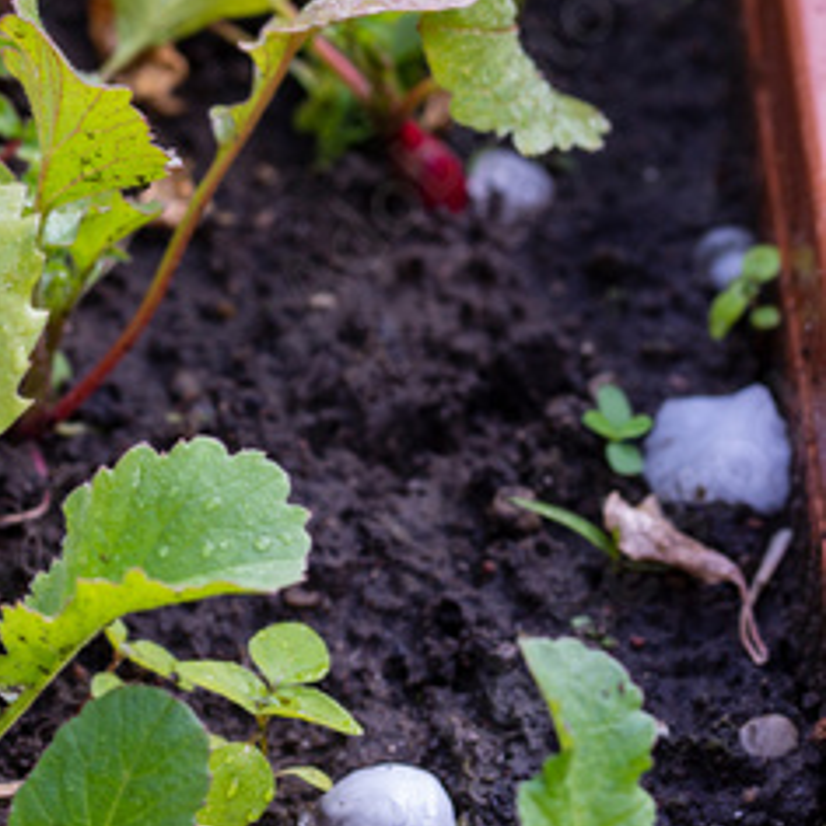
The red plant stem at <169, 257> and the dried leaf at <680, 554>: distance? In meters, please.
0.108 metres
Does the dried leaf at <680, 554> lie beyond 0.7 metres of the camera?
No
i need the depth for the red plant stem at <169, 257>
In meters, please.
0.526 metres
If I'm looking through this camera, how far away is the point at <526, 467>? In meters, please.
0.534 metres
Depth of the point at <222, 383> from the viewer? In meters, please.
0.549 metres
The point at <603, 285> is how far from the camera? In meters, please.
0.578 metres
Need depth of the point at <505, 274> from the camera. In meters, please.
0.571 metres
